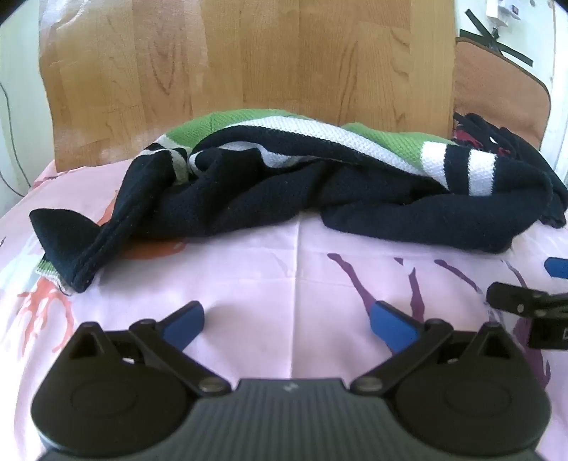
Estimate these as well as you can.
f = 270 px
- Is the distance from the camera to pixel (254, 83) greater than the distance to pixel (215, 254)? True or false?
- true
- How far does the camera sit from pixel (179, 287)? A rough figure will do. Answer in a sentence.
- It's 18 centimetres away.
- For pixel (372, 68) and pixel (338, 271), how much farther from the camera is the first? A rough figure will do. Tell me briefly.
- Estimated 13 centimetres.
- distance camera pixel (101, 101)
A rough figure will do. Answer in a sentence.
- It's about 32 centimetres away.
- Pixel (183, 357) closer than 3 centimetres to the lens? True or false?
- false
